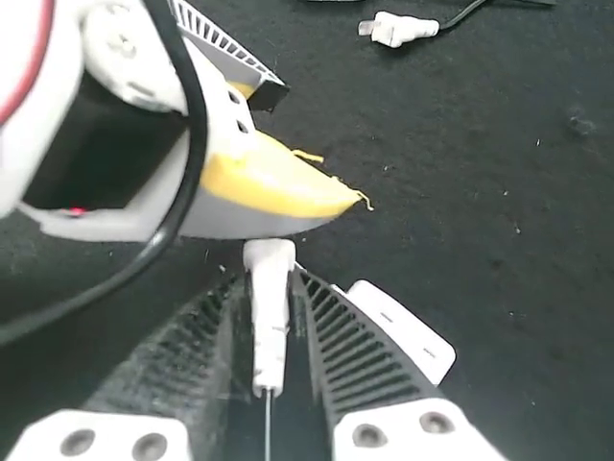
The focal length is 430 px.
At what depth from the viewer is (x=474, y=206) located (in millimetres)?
226

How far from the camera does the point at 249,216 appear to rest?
10.6 centimetres

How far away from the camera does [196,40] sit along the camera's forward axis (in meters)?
0.14

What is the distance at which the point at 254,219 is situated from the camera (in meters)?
0.11

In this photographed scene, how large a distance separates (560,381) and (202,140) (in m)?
0.20

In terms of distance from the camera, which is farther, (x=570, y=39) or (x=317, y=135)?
(x=570, y=39)

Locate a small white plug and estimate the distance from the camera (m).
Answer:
(269, 331), 0.118 m

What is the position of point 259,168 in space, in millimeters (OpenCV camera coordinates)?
(-10, -13, 101)

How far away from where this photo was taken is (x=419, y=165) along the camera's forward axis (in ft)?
0.75

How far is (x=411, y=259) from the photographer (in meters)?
0.21

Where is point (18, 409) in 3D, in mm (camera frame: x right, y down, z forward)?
(-105, 69, 161)

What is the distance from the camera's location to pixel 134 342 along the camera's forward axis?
17.6 centimetres

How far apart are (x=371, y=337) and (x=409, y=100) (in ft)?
0.59

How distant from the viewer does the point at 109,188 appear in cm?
9.2

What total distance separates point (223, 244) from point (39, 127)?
0.13 metres

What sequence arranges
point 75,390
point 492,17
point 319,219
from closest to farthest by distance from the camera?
point 319,219 < point 75,390 < point 492,17

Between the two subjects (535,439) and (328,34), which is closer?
(535,439)

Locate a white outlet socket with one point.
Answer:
[403,333]

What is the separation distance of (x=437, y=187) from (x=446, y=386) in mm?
97
